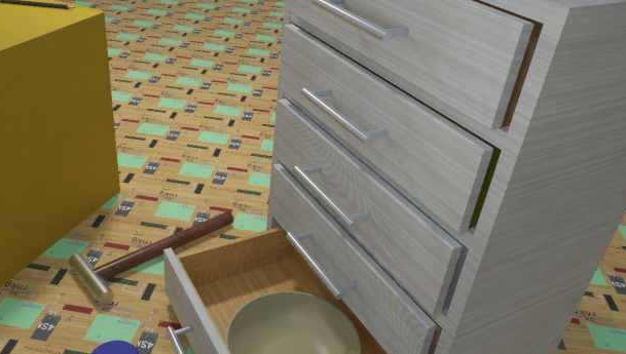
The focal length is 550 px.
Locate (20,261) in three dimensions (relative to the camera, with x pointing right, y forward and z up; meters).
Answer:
(-0.478, 0.873, -0.138)

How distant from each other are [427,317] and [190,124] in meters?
0.912

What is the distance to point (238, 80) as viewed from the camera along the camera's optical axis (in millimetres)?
1624

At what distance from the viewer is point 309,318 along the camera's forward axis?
0.824 meters

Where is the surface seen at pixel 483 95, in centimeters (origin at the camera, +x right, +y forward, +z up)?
(14.0, 46.9, 6.7)

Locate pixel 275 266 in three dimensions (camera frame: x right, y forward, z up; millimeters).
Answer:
(-63, 938, -151)

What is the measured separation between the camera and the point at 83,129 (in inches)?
36.80

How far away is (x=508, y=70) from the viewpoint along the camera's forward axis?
443 mm

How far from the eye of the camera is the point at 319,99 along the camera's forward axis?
628 millimetres

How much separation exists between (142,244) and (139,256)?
61 mm

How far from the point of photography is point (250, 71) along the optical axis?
169.2cm

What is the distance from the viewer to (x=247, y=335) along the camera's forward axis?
0.786 metres

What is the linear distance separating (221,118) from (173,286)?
68.3 cm

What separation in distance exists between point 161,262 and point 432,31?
2.082 ft

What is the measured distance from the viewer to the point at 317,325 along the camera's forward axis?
0.818 m

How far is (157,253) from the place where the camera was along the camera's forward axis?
935 millimetres
